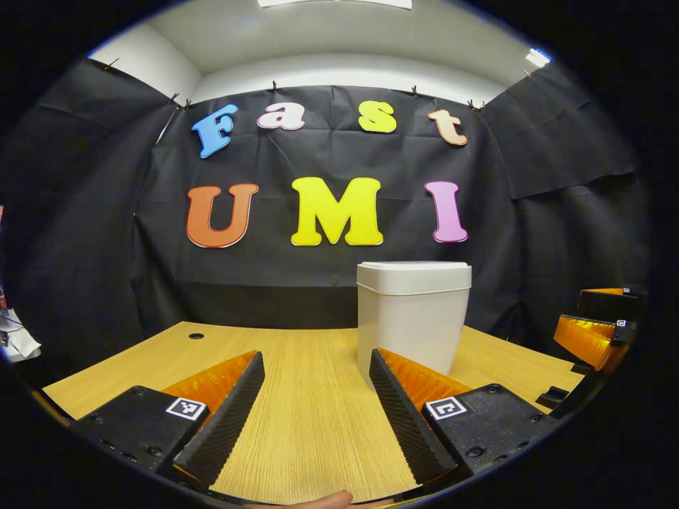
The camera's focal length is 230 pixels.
Of the spot at pixel column 302, row 360 and the spot at pixel column 271, row 307, the more remote from the camera is the spot at pixel column 271, row 307.
Out of the spot at pixel column 288, row 274 and the spot at pixel column 437, row 124, closest to the camera is the spot at pixel column 288, row 274.
The spot at pixel column 453, row 184 and the spot at pixel column 288, row 274 sit about 79.6 centimetres from each other.
In camera coordinates, the spot at pixel column 313, row 147 has a depth of 81.9 centimetres.
The direct distance between the spot at pixel column 271, row 307 and the spot at pixel column 437, row 124 works out to 124.4 centimetres.
The distance from the camera to the spot at pixel column 453, row 184 comes out to 85.3 centimetres.
